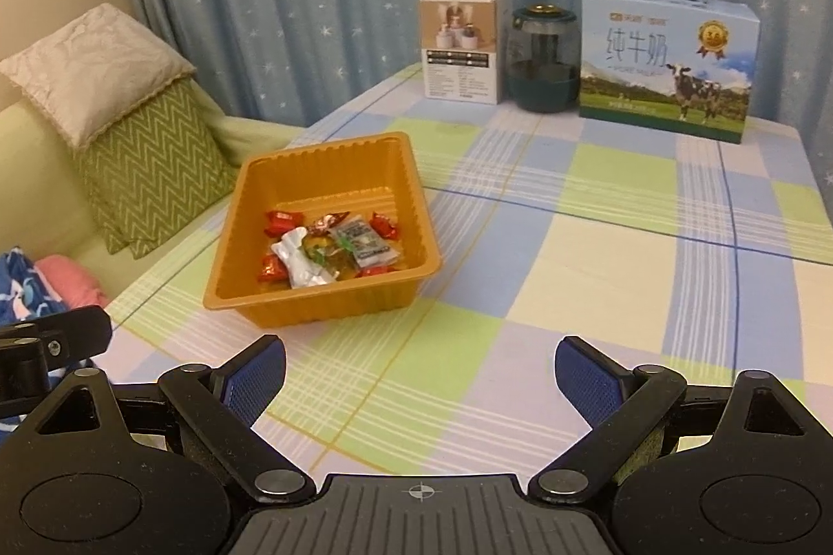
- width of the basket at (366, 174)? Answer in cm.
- Roughly 21.4 cm.
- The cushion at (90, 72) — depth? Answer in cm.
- I'd say 97.1 cm.
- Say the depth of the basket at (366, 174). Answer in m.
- Approximately 0.618 m.
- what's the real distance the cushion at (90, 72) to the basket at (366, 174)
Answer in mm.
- ~905 mm
